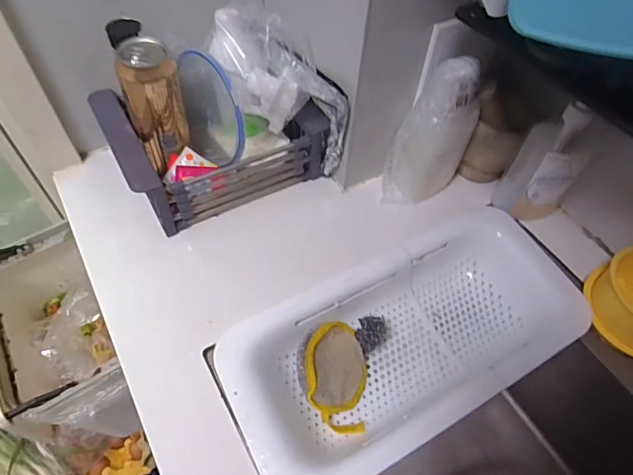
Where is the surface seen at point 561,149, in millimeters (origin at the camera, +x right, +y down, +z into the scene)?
(311, -112, 536)

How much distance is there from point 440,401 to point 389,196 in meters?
0.282

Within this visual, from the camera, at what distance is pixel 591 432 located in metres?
0.549

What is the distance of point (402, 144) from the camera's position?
0.548 metres

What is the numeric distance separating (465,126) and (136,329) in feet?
1.471

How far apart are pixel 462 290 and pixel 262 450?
12.83 inches

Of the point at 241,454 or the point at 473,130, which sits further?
the point at 473,130

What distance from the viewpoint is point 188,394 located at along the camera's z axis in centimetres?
44.6

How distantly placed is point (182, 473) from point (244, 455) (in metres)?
0.057

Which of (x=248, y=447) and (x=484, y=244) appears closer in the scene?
(x=248, y=447)

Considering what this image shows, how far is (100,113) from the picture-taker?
1.805 feet

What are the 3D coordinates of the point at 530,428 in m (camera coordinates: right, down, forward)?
(0.319, 0.285, 0.631)

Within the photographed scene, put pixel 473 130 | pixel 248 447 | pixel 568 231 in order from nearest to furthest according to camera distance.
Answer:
pixel 248 447, pixel 473 130, pixel 568 231

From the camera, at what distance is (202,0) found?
0.584 metres

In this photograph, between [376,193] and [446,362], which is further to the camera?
[376,193]

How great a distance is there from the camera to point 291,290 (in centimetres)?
53.0

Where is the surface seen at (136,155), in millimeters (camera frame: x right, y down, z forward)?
(-204, -94, 508)

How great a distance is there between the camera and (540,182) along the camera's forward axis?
53.4cm

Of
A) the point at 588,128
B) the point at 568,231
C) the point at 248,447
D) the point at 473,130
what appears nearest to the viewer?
the point at 248,447

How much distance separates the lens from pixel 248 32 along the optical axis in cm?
48.7

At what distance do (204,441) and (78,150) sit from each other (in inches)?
16.68

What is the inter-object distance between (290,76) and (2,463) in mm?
972

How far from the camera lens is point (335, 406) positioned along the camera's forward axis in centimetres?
48.5
